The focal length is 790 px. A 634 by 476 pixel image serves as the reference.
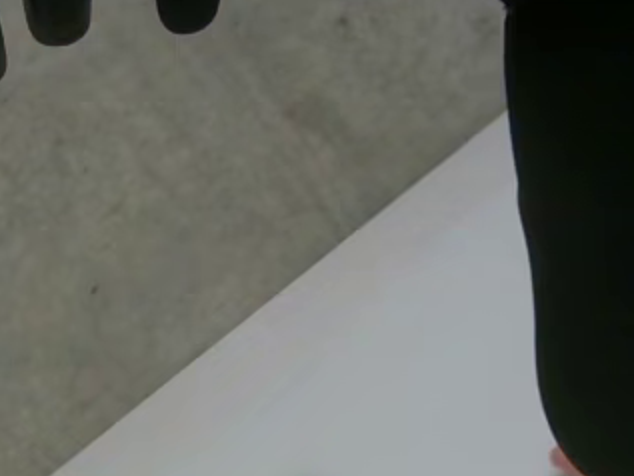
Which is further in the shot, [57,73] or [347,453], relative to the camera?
[57,73]

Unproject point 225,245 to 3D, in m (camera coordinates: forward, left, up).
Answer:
(0.670, 0.079, -0.006)

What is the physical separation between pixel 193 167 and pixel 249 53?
10.6 cm

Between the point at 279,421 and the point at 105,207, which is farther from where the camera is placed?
the point at 105,207

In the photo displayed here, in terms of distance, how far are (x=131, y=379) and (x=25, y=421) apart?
0.308ft

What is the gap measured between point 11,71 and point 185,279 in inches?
8.46

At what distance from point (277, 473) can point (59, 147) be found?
0.349 m

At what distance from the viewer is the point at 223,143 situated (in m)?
0.668

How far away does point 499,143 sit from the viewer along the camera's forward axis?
0.684 m

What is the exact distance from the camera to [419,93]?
73.1cm

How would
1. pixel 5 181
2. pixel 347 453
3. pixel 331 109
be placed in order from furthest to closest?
pixel 331 109
pixel 5 181
pixel 347 453

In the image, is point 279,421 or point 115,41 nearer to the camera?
point 279,421

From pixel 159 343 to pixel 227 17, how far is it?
0.276 meters

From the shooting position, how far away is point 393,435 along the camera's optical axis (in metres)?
0.366

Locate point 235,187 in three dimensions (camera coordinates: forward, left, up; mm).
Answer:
(673, 70, 43)

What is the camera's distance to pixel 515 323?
396 mm

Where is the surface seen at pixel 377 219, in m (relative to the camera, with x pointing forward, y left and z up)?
(0.703, -0.050, 0.015)

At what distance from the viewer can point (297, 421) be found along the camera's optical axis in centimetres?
43.7

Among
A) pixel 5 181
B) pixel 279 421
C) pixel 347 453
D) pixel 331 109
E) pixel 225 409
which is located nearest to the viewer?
pixel 347 453

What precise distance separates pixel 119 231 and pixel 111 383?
0.418 ft

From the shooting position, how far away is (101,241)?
0.632m

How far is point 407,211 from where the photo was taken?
2.190 feet

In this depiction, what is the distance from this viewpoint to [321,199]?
0.701 meters
